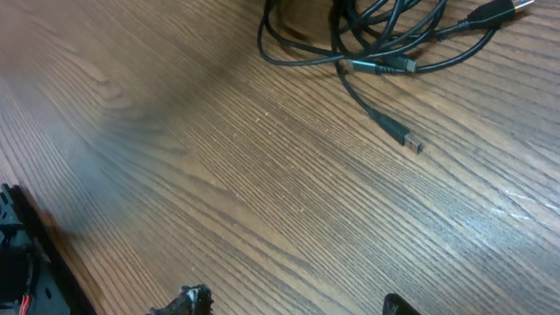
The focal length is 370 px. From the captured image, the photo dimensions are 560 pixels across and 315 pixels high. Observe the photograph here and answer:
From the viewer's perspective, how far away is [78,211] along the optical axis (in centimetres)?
45.9

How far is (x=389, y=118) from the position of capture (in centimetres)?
28.9

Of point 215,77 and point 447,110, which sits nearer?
point 447,110

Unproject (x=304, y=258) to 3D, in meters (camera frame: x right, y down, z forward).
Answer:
(0.020, 0.083, 0.298)

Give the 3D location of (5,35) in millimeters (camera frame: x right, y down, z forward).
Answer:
(-471, -208, 667)

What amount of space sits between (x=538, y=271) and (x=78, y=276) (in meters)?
0.45

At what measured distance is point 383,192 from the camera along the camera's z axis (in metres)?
0.28

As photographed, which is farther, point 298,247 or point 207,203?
point 207,203

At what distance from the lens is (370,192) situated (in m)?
0.28

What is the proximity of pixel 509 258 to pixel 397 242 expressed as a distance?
0.237ft

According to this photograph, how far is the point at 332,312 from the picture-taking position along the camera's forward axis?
27.7 centimetres

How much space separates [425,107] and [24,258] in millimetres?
448

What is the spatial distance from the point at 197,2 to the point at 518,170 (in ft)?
1.22

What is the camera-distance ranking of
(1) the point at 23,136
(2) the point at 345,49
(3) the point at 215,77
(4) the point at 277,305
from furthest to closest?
(1) the point at 23,136, (3) the point at 215,77, (2) the point at 345,49, (4) the point at 277,305

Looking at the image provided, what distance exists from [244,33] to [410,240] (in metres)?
0.26

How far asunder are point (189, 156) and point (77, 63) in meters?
0.27

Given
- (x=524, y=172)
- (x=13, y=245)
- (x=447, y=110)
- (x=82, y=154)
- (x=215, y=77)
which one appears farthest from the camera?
(x=82, y=154)

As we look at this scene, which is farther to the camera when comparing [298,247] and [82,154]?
[82,154]

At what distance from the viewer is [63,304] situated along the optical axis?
0.39m

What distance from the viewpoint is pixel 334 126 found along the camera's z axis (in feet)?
1.02

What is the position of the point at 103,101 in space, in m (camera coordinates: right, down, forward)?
(-0.222, -0.071, 0.482)

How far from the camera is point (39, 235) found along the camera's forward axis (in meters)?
0.46

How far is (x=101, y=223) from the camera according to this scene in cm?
43.2
